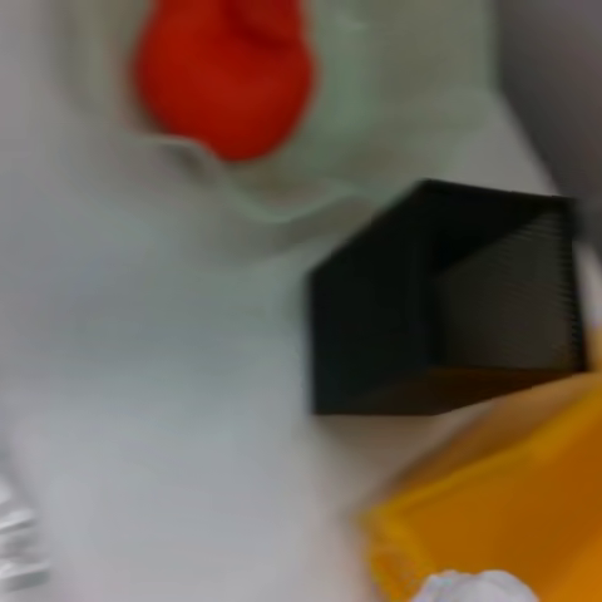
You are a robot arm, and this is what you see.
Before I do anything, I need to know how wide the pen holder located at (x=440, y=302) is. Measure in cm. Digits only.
12.3
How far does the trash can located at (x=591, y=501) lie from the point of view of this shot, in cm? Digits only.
40.2
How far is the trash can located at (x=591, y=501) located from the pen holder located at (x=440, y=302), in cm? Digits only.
13.2
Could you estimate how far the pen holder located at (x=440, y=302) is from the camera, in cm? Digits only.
39.0
